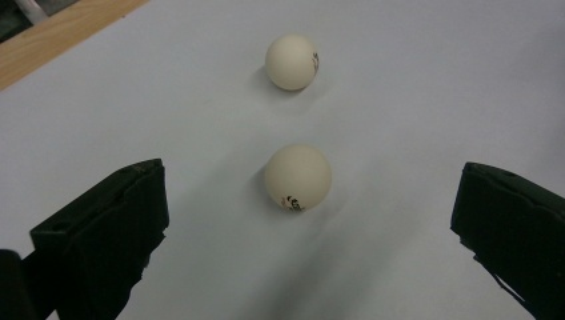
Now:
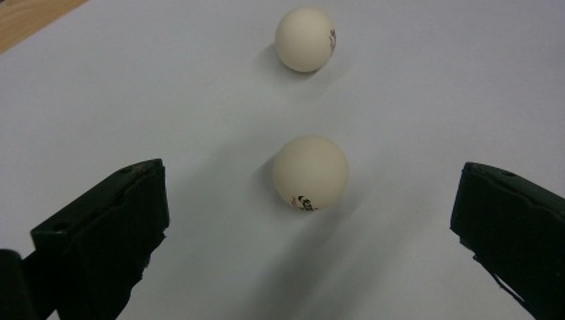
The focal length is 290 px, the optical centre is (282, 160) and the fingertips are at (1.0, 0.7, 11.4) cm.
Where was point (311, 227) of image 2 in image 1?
[302, 227]
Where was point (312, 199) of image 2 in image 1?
[299, 199]
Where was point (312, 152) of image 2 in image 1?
[298, 158]
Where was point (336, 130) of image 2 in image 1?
[322, 140]
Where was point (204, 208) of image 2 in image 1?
[202, 213]
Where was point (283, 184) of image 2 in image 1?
[273, 187]
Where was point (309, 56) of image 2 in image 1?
[296, 76]
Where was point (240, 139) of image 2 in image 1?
[235, 150]
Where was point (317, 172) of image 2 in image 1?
[303, 175]
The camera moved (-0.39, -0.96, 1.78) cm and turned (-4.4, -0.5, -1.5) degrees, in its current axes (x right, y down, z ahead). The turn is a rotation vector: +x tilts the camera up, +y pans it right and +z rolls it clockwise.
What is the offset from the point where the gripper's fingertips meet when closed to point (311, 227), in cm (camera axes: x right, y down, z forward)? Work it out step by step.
In image 1: (302, 227)
Lens distortion: small
Without the rotation = (302, 227) rotated by (4.4, 0.5, 1.5) degrees = (303, 204)
Parallax in y = 204 - 227 = -23 px
Pixels from centre = 204 - 160 = 44 px
Depth = (focal length * move down - pixels from centre * move ahead) / parallax = (290 * (-0.96) - 44 * 1.78) / (-23) = (-278.4 - 78.32) / (-23) = -356.72 / (-23) = 15.5 cm
Right of the camera = (x - centre x) * depth / focal length = (311 - 282) * 15.5 / 290 = 1.6 cm
Down from the camera = (y - centre y) * depth / focal length = (227 - 160) * 15.5 / 290 = 3.6 cm
Offset = (right, down, depth) - fingertips = (1.6, 3.6, 15.5) - (1.0, 0.7, 11.4) = (0.6, 2.9, 4.1) cm
Is that point where the fingertips would close? no
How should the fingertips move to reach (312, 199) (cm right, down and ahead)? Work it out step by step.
In image 1: (299, 199)
Lens distortion: small
Without the rotation = (299, 199) rotated by (4.4, 0.5, 1.5) degrees = (301, 177)
Parallax in y = 177 - 199 = -22 px
Pixels from centre = 177 - 160 = 17 px
Depth = (focal length * move down - pixels from centre * move ahead) / parallax = (290 * (-0.96) - 17 * 1.78) / (-22) = (-278.4 - 30.26) / (-22) = -308.66 / (-22) = 14.0 cm
Right of the camera = (x - centre x) * depth / focal length = (312 - 282) * 14.0 / 290 = 1.4 cm
Down from the camera = (y - centre y) * depth / focal length = (199 - 160) * 14.0 / 290 = 1.9 cm
Offset = (right, down, depth) - fingertips = (1.4, 1.9, 14.0) - (1.0, 0.7, 11.4) = (0.4, 1.2, 2.6) cm
Is that point where the fingertips would close? no
